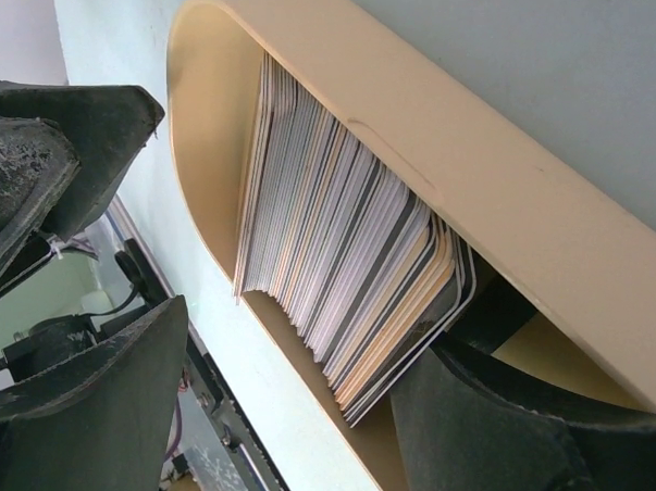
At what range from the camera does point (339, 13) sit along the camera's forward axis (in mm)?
124

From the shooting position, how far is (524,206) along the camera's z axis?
0.296 ft

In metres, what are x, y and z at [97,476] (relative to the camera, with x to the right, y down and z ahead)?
(-0.038, 0.038, 0.073)

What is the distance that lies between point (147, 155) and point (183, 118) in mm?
202

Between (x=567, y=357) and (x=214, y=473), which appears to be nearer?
(x=567, y=357)

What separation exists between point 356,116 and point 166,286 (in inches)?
15.55

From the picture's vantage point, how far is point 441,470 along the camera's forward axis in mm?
93

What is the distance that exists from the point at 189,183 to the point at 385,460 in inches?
4.87

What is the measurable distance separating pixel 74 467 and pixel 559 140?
0.113 meters

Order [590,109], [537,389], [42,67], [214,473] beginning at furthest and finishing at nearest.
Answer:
1. [214,473]
2. [42,67]
3. [590,109]
4. [537,389]

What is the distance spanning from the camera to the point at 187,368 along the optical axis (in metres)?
0.476

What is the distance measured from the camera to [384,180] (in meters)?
0.108

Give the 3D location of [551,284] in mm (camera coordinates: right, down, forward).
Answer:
(36, 6, 80)

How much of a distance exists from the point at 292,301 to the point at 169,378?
0.050 metres

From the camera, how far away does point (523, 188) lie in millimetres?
94

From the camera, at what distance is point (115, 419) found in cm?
8.1

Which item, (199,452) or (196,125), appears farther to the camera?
(199,452)

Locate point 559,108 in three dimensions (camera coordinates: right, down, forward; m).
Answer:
(0.050, -0.030, 0.106)

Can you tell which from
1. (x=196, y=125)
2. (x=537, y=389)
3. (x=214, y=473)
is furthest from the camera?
(x=214, y=473)

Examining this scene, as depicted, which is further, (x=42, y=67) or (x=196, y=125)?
(x=42, y=67)

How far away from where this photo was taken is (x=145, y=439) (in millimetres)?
99

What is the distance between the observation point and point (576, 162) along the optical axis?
0.352 ft

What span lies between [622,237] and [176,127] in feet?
0.464
